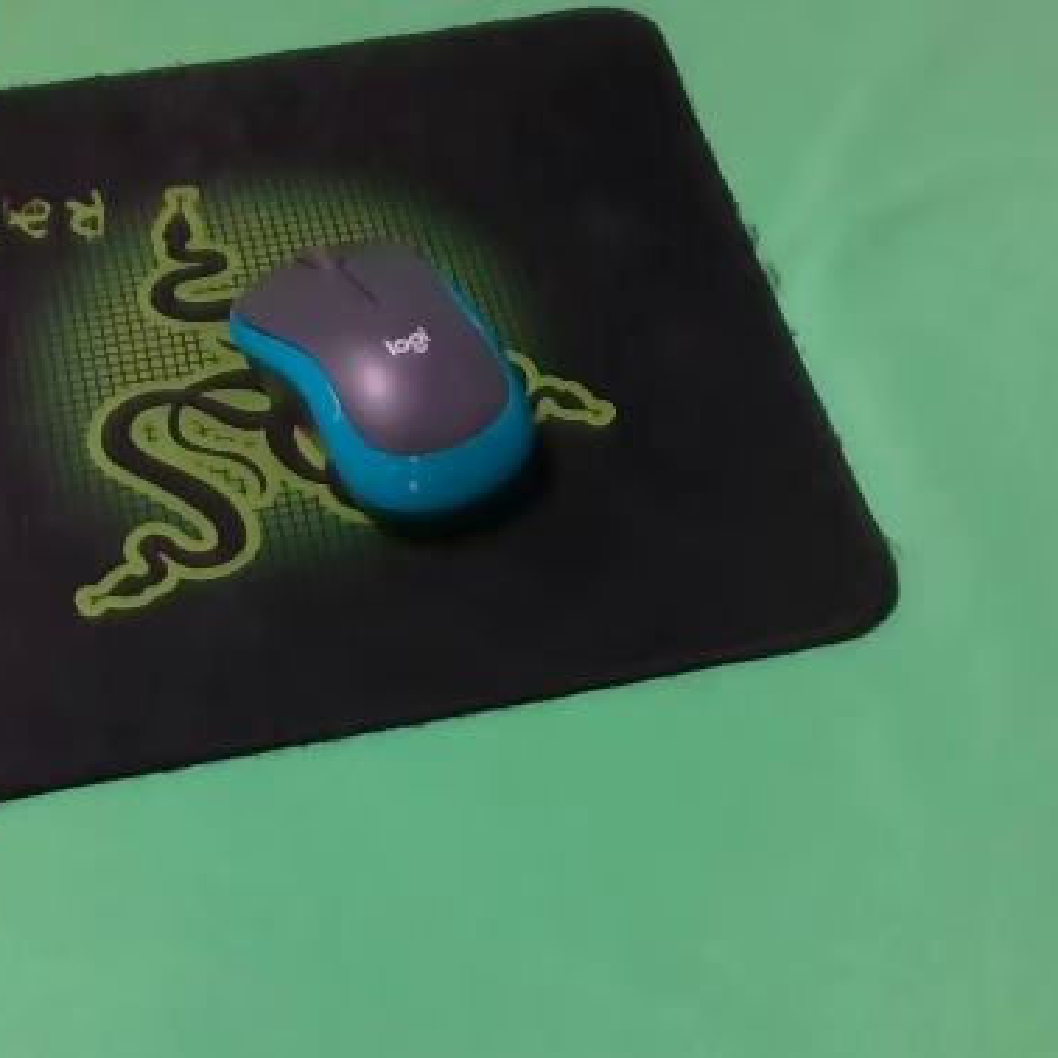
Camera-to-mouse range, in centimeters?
The depth is 41.6 centimetres.
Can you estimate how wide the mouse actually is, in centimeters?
I'd put it at 5.1 centimetres.
